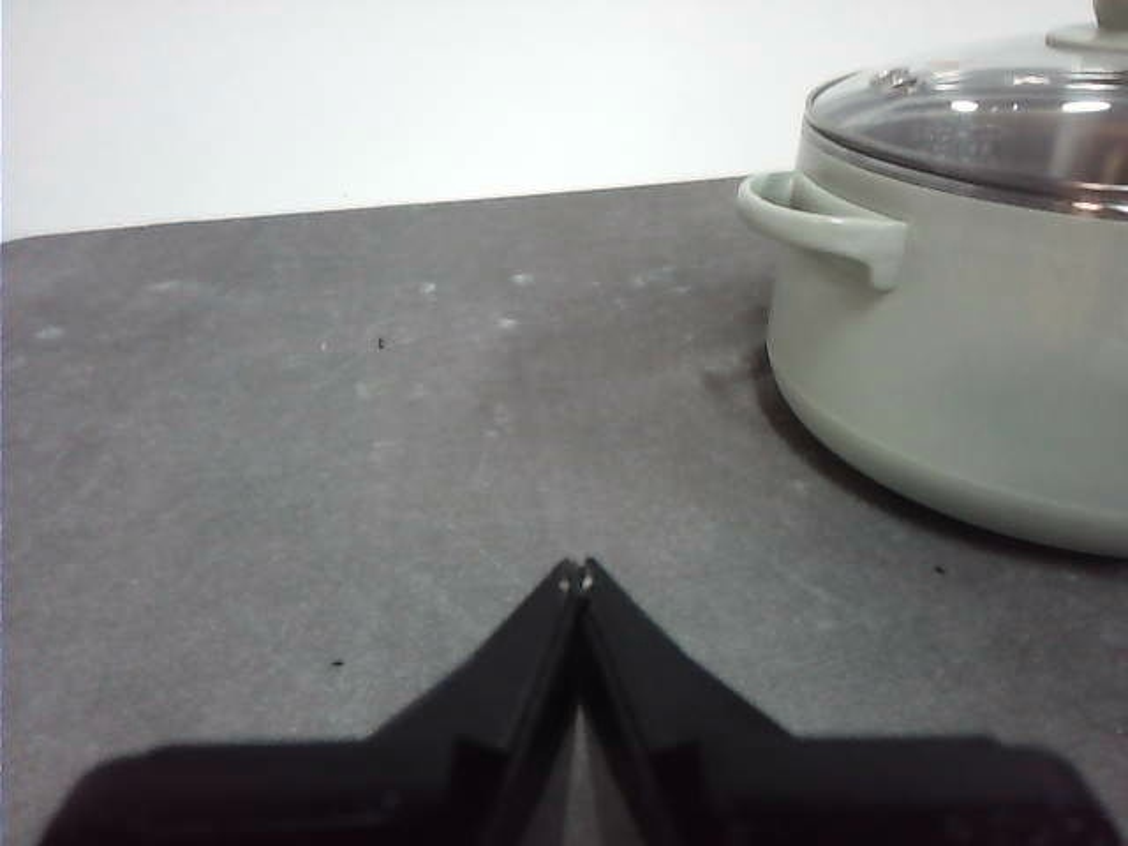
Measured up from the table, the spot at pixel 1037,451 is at 5.8 centimeters.
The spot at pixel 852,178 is 12.9 centimeters above the table.
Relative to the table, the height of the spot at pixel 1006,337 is 9.4 centimeters.
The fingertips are 11.6 centimeters off the table.
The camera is 21.0 centimeters above the table.
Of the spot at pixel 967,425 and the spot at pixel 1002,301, the spot at pixel 967,425 is lower.
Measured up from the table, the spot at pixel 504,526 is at 0.0 centimeters.
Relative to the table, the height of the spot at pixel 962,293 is 10.4 centimeters.
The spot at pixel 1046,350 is 9.2 centimeters above the table.
